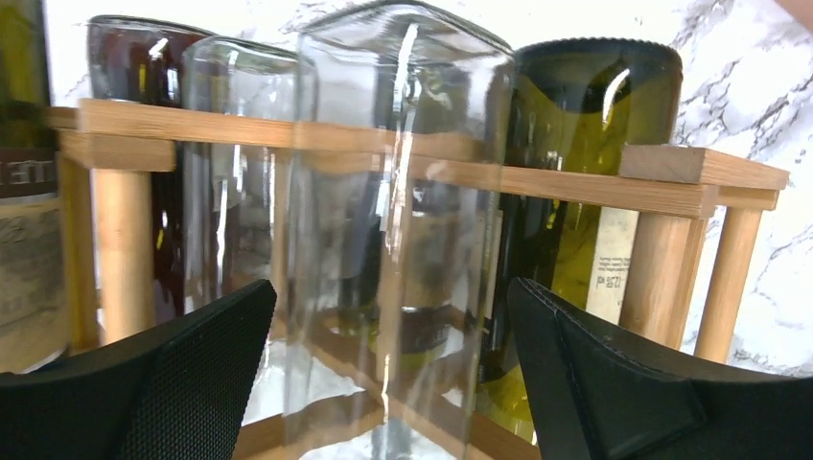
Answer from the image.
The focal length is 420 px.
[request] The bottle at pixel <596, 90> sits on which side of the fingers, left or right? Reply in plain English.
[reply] My answer: right.
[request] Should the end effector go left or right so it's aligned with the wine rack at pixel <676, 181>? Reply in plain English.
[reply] I'm going with right.
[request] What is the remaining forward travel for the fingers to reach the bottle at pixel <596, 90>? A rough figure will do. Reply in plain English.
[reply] Roughly 0.06 m ahead of the tips.
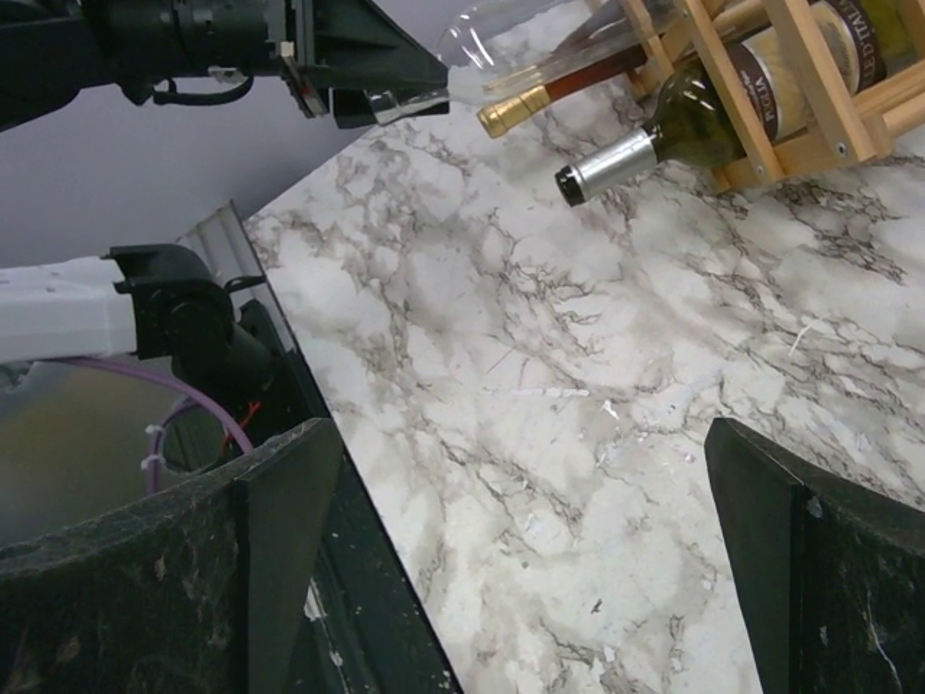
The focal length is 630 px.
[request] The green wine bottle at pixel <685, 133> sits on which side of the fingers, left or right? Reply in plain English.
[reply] My answer: right.
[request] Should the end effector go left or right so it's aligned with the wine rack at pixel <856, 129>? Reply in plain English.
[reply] I'm going with right.
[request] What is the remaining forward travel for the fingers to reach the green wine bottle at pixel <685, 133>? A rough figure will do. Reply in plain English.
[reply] Roughly 0.30 m ahead of the tips.
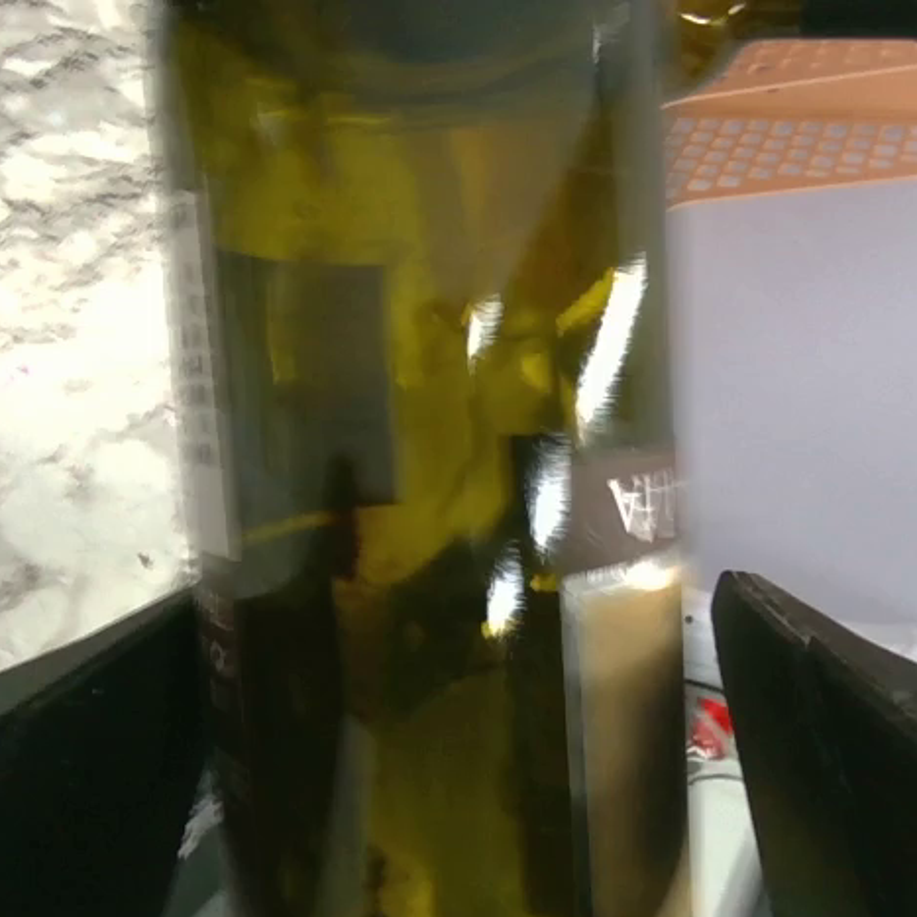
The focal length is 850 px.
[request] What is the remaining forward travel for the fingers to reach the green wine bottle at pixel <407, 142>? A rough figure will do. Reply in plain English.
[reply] Roughly 0.01 m ahead of the tips.
